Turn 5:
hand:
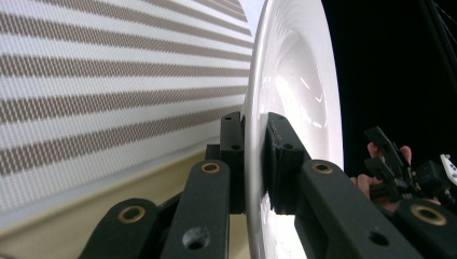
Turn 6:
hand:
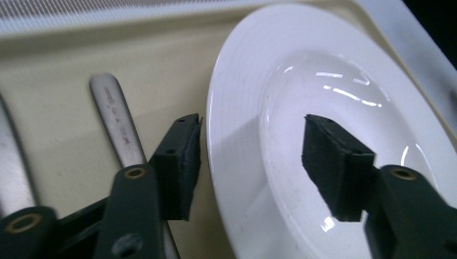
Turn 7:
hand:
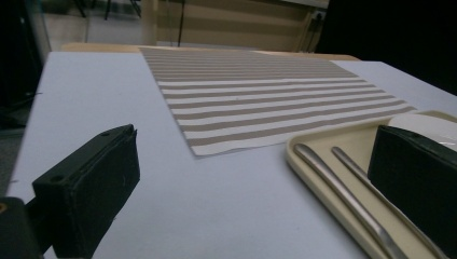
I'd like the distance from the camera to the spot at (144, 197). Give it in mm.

Estimated at 176 millimeters.

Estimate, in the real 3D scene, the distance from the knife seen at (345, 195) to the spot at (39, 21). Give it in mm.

Best guess: 1692 millimeters.

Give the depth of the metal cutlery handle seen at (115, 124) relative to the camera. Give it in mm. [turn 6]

Approximately 108 millimeters.

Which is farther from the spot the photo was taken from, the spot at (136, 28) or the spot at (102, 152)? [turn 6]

That would be the spot at (136, 28).

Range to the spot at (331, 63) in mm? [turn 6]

Its depth is about 166 millimeters.

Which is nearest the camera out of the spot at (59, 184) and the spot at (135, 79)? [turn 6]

The nearer one is the spot at (59, 184).

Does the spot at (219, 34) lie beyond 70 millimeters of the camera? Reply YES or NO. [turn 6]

YES

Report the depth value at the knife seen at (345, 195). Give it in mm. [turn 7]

Estimated at 204 millimeters.

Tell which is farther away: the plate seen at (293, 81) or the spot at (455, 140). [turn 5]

The spot at (455, 140) lies farther out.

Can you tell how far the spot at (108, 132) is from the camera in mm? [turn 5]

141 millimeters or so.

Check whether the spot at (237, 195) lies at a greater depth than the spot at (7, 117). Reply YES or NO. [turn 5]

NO

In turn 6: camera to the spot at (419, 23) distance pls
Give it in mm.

Close to 400 millimeters.

